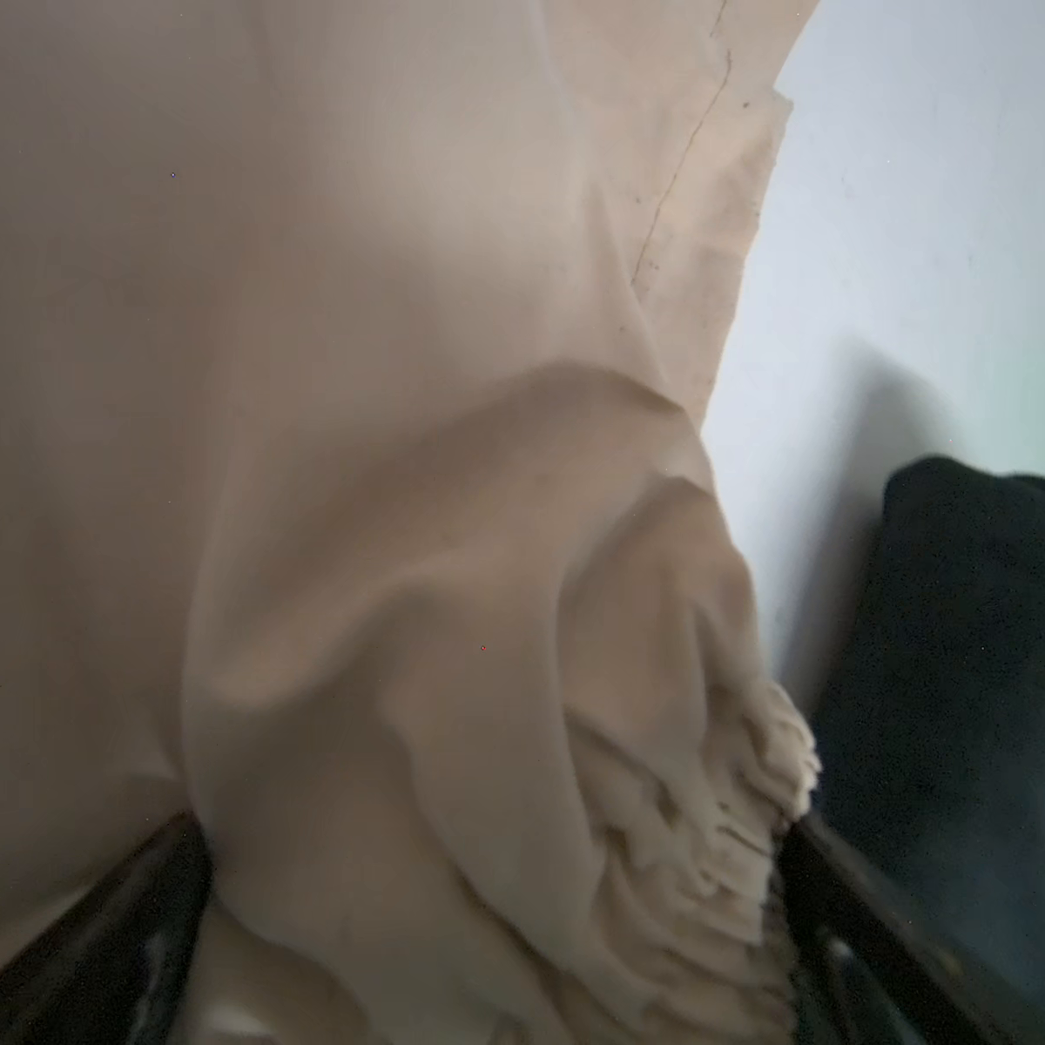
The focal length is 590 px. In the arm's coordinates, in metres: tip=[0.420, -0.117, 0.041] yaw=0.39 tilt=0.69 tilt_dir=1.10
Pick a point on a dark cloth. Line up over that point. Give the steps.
Dark cloth: pixel (1018, 720)
Where the gripper would land: (407, 775)
Gap right in the picture ≈ 0.136 m
Gap up in the picture ≈ -0.001 m
Picture right, in the arm's axes = (cos(yaw), sin(yaw)) = (cos(0.39), sin(0.39)) = (0.925, 0.380)
Picture up, in the arm's axes = (-sin(yaw), cos(yaw)) = (-0.380, 0.925)
Move = gap right × picture right + gap up × picture up = 0.136 × (0.925, 0.380) + (-0.001) × (-0.380, 0.925) = (0.126, 0.051) m
Goal = tip + move = (0.420, -0.117) + (0.126, 0.051) = (0.546, -0.066) m
Length of the move = √(0.126² + 0.051²) = 0.136 m
Lined up before the move (within 0.02 m)? 0.136 ≥ 0.02, so no
